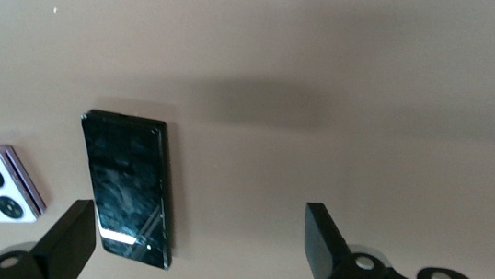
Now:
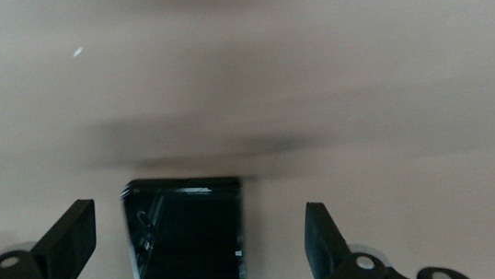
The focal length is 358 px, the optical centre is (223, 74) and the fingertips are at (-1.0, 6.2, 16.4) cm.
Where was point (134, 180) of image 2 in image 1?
[93, 109]
